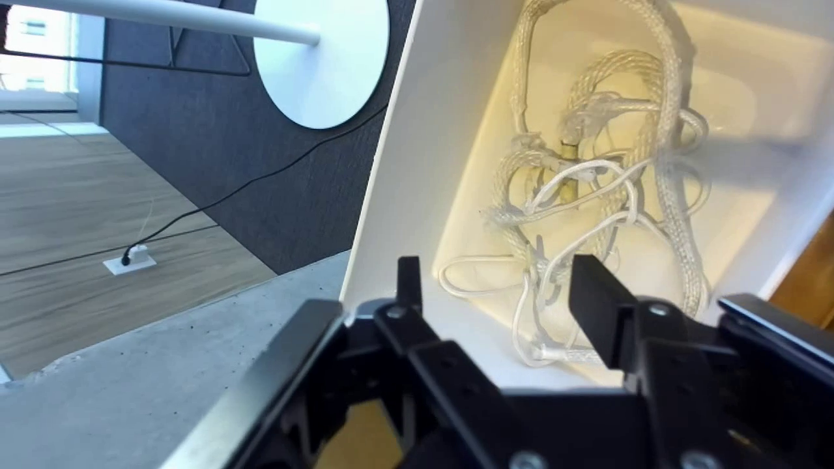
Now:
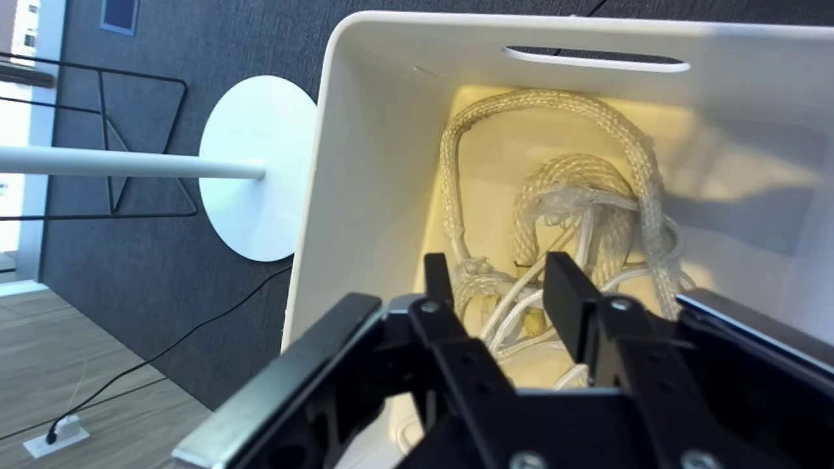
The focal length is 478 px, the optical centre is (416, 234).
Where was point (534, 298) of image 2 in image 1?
[572, 169]
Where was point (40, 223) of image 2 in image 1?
[99, 67]
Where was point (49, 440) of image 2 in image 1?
[124, 262]
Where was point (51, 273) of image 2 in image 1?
[110, 118]
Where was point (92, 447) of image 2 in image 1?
[158, 272]
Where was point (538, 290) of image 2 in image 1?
[576, 164]
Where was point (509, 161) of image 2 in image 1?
[572, 51]
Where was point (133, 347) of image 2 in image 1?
[188, 195]
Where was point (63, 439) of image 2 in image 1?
[135, 263]
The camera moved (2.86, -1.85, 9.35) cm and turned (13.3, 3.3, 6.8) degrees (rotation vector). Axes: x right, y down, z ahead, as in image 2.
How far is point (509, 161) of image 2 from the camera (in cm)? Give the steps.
Match in image 1: (572, 51)
Lens distortion: small
Corrected for the turn = (572, 51) rotated by (-13.3, -3.3, -6.8) degrees = (519, 157)
Parallax in x = 519 - 509 = 10 px
Pixels from centre = 519 - 416 = 103 px
Depth = (focal length * move right - pixels from centre * move ahead) / parallax = (478 * 2.86 - 103 * 9.35) / 10 = (1367.08 - 963.05) / 10 = 404.03 / 10 = 40.4 cm
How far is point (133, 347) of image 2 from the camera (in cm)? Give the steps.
Match in image 1: (188, 195)
Lens distortion: small
Corrected for the turn = (188, 195) rotated by (-13.3, -3.3, -6.8) degrees = (153, 337)
Parallax in x = 153 - 133 = 20 px
Pixels from centre = 153 - 416 = -263 px
Depth = (focal length * move right - pixels from centre * move ahead) / parallax = (478 * 2.86 - (-263) * 9.35) / 20 = (1367.08 - (-2459.05)) / 20 = 3826.13 / 20 = 191.3 cm
